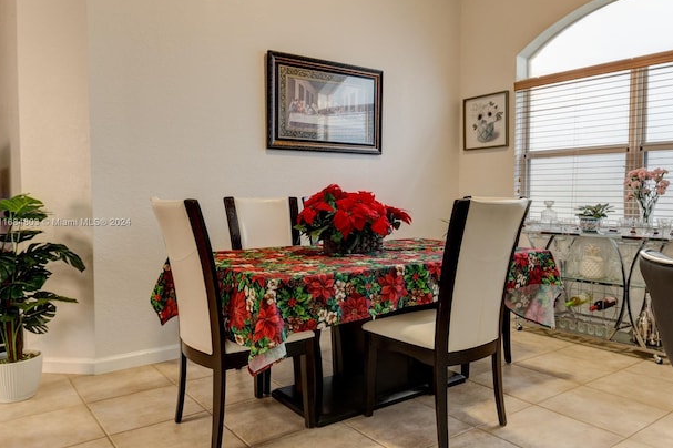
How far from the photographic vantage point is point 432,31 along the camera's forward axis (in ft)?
15.1

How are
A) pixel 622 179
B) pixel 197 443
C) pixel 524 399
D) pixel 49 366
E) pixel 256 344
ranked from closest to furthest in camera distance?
pixel 256 344 < pixel 197 443 < pixel 524 399 < pixel 49 366 < pixel 622 179

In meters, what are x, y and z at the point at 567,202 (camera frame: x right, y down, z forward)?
(1.90, -0.18, 4.12)

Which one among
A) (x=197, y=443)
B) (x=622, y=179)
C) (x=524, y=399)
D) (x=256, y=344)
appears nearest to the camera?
(x=256, y=344)

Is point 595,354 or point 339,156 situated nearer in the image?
point 595,354

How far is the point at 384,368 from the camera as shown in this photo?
2573 millimetres

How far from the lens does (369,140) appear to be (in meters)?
4.19

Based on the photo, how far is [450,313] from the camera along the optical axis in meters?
2.02

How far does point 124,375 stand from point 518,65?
3855 mm

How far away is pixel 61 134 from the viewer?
2.97m

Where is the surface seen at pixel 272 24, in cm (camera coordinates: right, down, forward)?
(-46, -143, 362)

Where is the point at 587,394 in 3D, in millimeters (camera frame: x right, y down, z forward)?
(1318, 895, 2636)

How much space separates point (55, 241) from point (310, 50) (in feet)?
7.21

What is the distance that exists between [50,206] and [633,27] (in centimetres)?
420

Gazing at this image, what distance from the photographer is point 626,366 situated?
3.05 metres

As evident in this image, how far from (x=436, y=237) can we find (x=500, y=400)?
8.54 feet

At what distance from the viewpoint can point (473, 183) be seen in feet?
15.6

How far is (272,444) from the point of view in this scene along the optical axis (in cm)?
212

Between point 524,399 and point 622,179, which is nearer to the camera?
point 524,399

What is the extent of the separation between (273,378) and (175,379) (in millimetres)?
562

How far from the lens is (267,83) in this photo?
3593mm

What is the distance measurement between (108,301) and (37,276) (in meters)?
0.47

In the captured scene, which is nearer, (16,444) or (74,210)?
(16,444)
